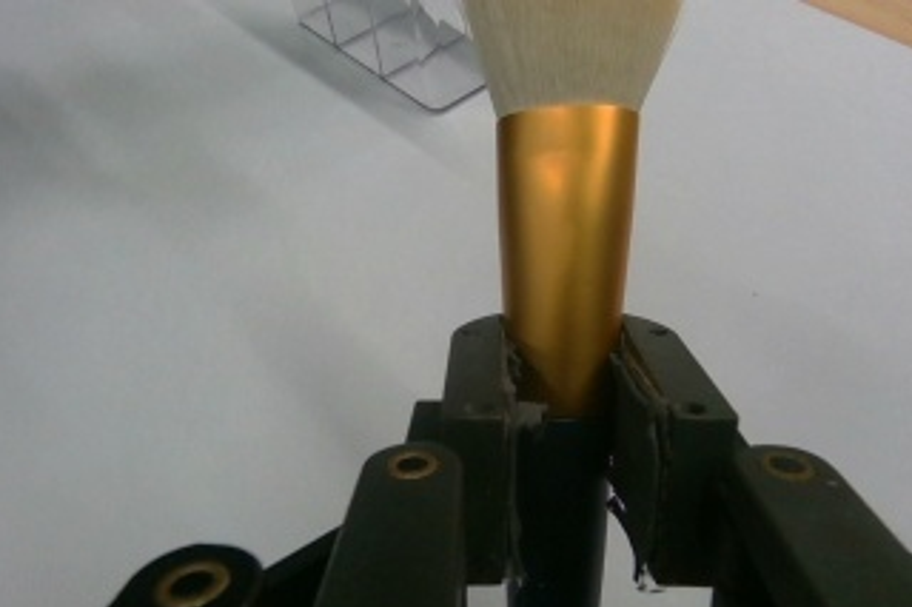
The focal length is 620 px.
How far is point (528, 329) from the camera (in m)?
0.083
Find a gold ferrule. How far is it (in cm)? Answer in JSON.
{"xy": [565, 146], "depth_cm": 7.7}
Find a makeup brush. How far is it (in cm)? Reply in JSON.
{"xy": [571, 49], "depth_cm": 7.4}
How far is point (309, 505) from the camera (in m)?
0.199
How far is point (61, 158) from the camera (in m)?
0.294
